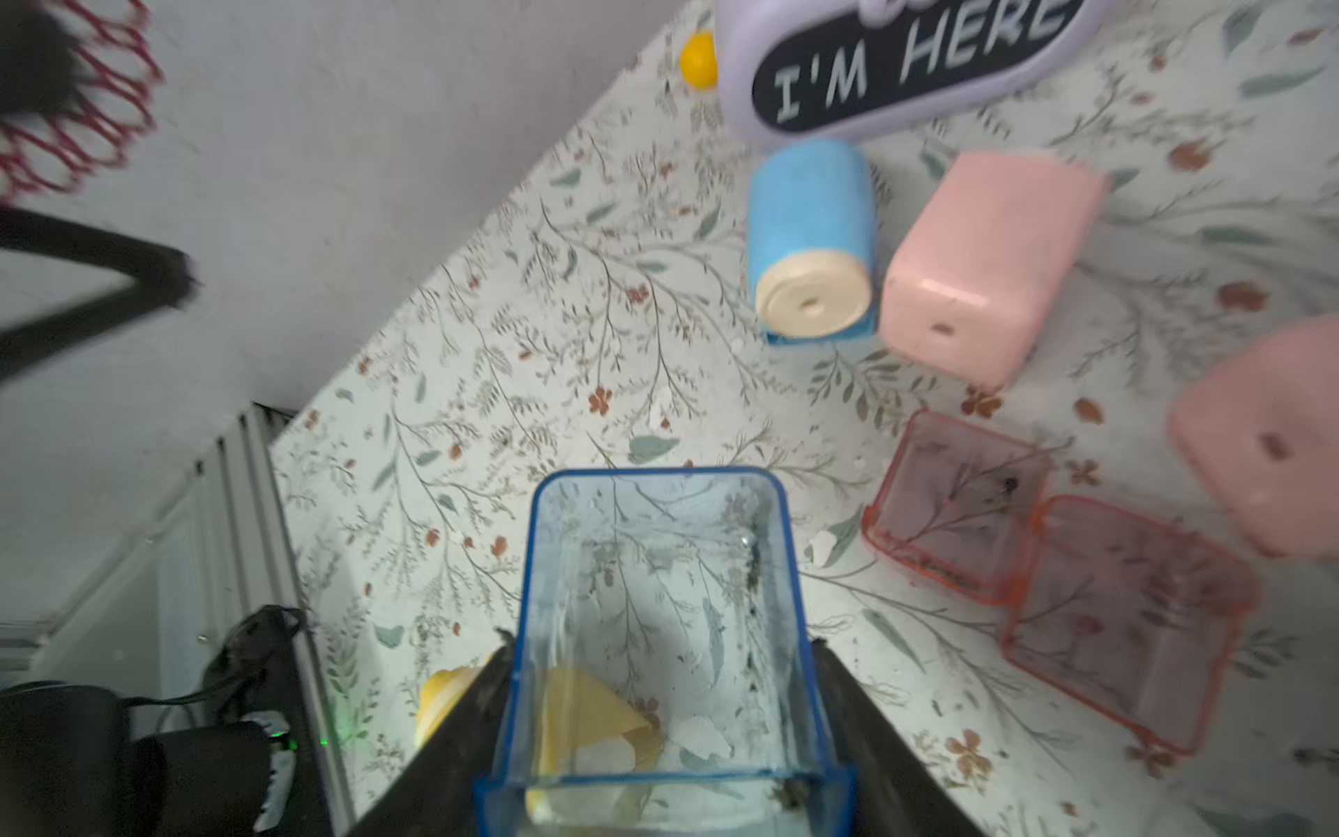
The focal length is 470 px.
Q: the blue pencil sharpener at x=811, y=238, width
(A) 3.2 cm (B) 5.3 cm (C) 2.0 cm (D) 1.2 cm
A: B
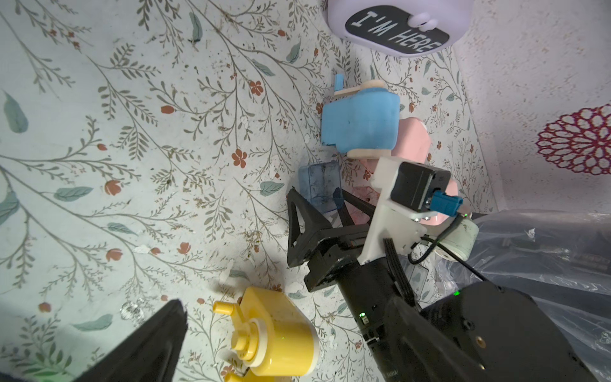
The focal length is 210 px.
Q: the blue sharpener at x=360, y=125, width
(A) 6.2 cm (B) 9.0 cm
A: B
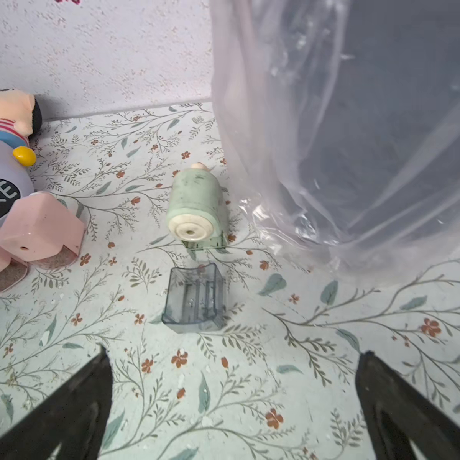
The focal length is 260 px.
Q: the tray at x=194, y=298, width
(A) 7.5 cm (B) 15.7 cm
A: A
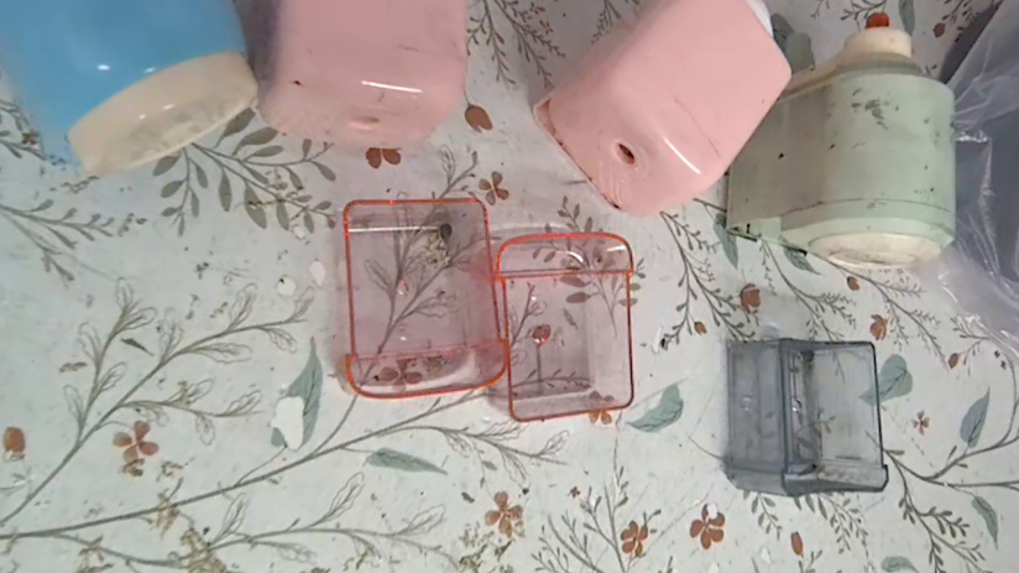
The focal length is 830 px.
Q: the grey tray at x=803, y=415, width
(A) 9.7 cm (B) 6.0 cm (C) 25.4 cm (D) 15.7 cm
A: B
